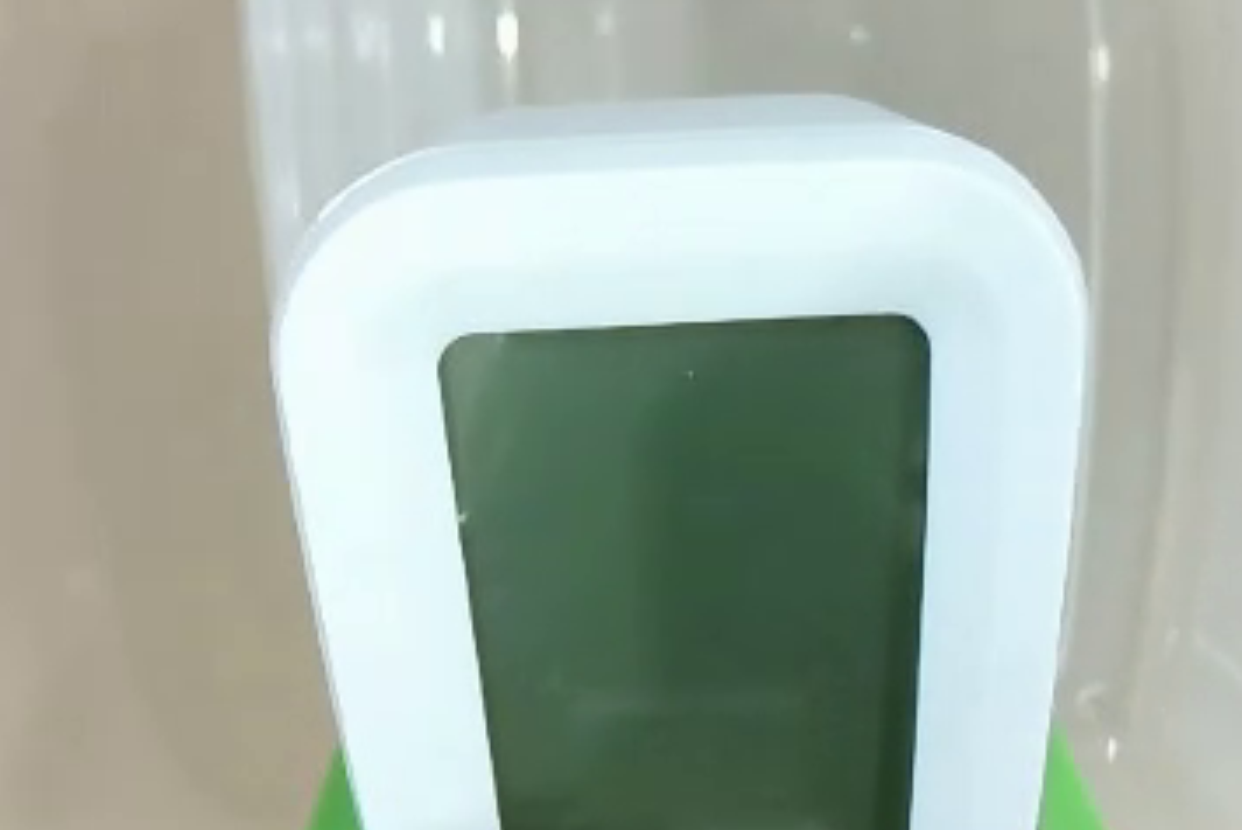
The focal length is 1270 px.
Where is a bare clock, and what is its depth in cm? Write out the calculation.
Position in the image: (690, 646)
Endpoints: (327, 643), (1059, 632)
Apparent size = √((1059 - 327)² + (643 - 632)²) = 732 px
True size ≈ 6.1 cm
Distance = focal length × true size / apparent size = 1270 × 6.1 / 732 = 10.6 cm
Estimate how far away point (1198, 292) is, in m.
0.298
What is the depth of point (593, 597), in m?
0.101
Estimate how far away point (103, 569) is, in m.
0.337
